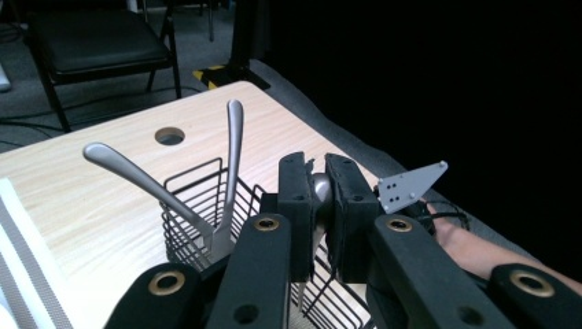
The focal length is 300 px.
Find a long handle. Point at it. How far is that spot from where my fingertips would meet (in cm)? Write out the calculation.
Where the fingertips would meet: at (316, 184), depth ≈ 11.4 cm
Long handle: at (99, 154), depth ≈ 23.5 cm
Forward = object depth - fingertip depth = 23.5 - 11.4 = 12.1 cm
Right of the fingertips ≈ -16.2 cm
Down from the fingertips ≈ -1.6 cm
Total distance = sqrt(forward^2 + right^2 + down^2) = sqrt(12.1^2 + (-16.2)^2 + (-1.6)^2) = 20.3 cm
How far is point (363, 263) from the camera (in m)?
0.083
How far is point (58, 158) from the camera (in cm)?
43.4
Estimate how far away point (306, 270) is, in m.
0.082
